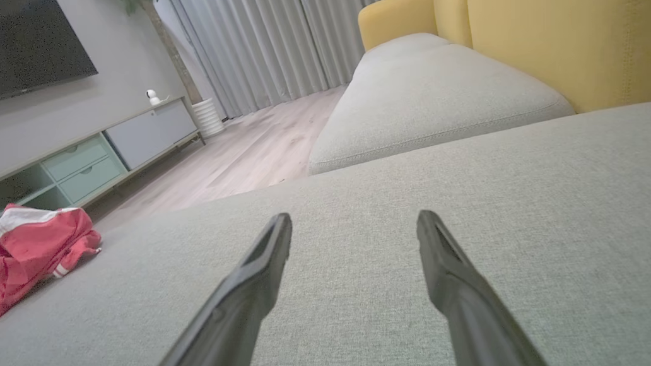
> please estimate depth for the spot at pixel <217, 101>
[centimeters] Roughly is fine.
Looks like 426 cm.
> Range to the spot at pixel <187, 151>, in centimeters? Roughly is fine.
Roughly 324 cm.
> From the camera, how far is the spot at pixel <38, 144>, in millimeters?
2149 mm or so.
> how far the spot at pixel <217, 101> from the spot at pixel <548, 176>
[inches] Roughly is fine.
It comes to 174 in.
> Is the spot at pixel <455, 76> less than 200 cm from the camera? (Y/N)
Y
